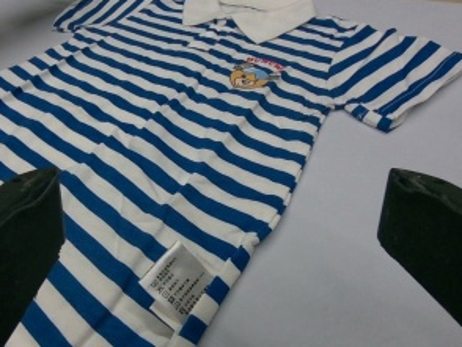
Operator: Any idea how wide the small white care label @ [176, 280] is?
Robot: approximately 2.8 cm
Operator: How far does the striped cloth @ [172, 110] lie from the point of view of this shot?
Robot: approximately 24.7 cm
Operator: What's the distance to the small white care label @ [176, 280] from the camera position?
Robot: approximately 14.4 cm
